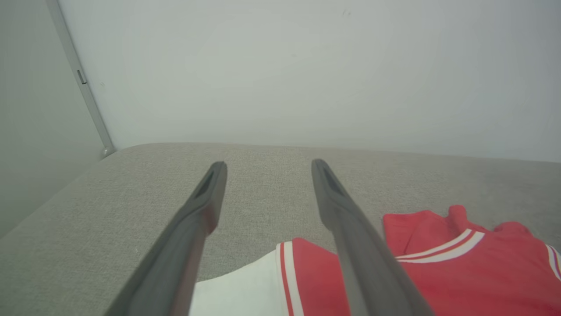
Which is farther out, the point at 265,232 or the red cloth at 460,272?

the point at 265,232

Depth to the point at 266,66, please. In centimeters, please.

52.4 cm

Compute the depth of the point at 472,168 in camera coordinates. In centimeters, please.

39.0 cm

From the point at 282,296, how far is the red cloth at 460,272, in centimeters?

15.9 cm

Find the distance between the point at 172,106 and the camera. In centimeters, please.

58.7 cm

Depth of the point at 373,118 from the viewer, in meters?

0.574 m

